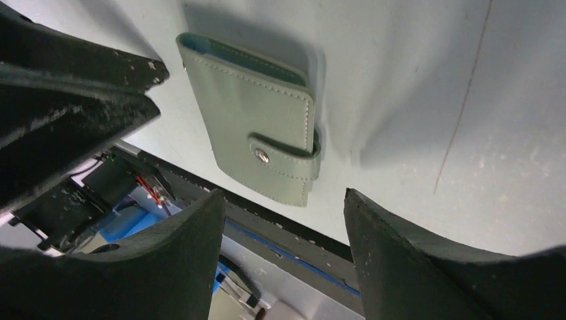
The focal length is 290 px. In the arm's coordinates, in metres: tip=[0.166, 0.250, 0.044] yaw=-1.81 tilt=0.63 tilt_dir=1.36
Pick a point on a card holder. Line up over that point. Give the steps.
Card holder: at (252, 93)
Where the gripper would land: (301, 174)
Offset right in the picture ≈ -0.029 m
Offset up in the picture ≈ 0.043 m
Picture right, in the arm's axes = (cos(yaw), sin(yaw)) = (cos(-1.81), sin(-1.81)) = (-0.237, -0.972)
Picture up, in the arm's axes = (-sin(yaw), cos(yaw)) = (0.972, -0.237)
Move = offset right * picture right + offset up * picture up = -0.029 * (-0.237, -0.972) + 0.043 * (0.972, -0.237) = (0.049, 0.018) m
Goal = tip + move = (0.166, 0.250) + (0.049, 0.018) = (0.215, 0.268) m
Distance to move = sqrt(0.049^2 + 0.018^2) = 0.052 m
Already lined up (within 0.02 m)? 0.052 >= 0.02, so no
